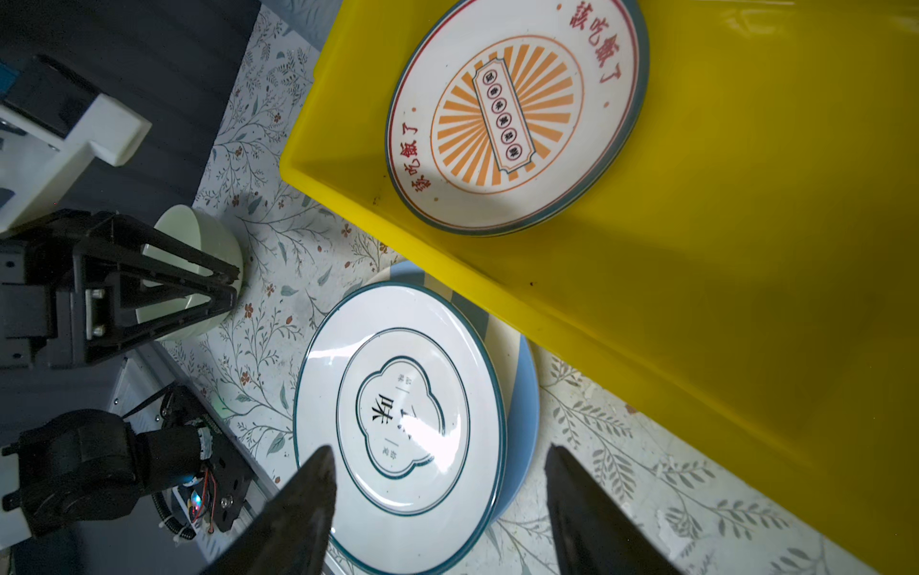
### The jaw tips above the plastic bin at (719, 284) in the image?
No.

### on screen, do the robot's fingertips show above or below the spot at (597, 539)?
The robot's fingertips appear above the spot at (597, 539) in the shot.

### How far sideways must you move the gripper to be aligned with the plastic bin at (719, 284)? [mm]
Best guess: 161 mm to the right.

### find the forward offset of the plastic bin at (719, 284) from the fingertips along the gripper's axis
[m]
Around 0.100 m forward.

